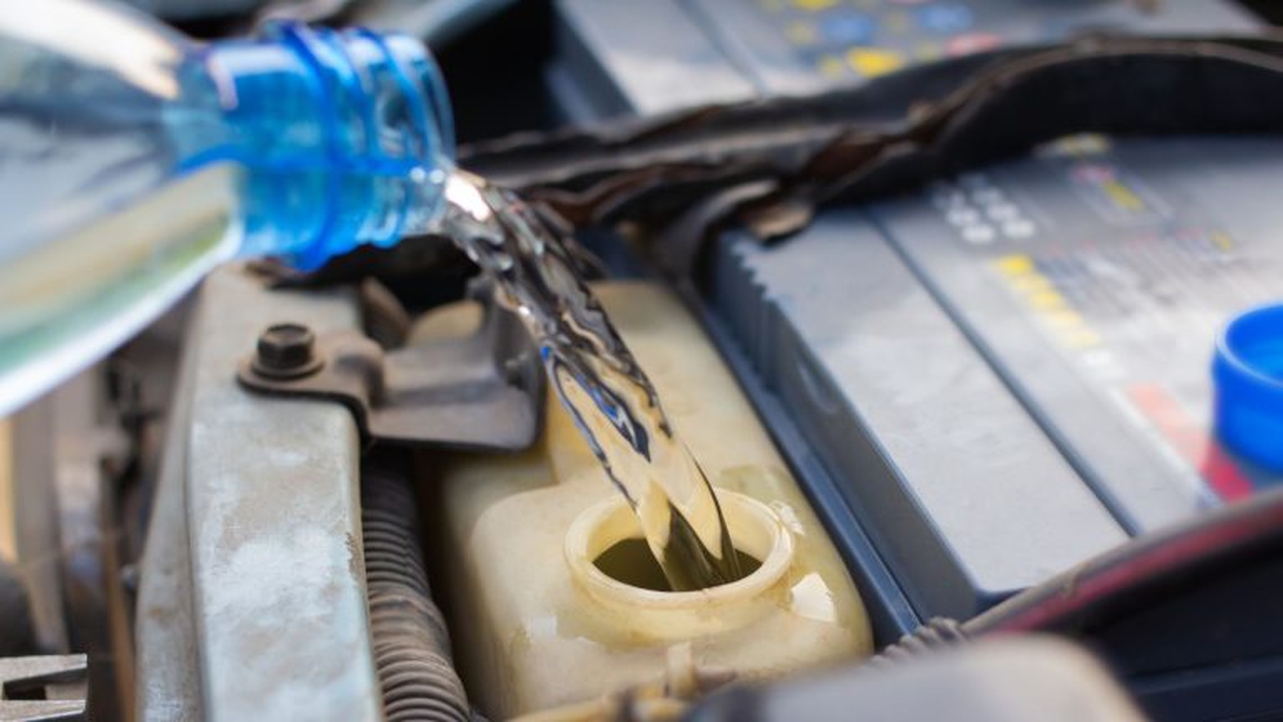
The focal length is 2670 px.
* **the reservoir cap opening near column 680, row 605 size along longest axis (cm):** 3.6
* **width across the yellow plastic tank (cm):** 6.8
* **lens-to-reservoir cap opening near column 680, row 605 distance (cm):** 43.9
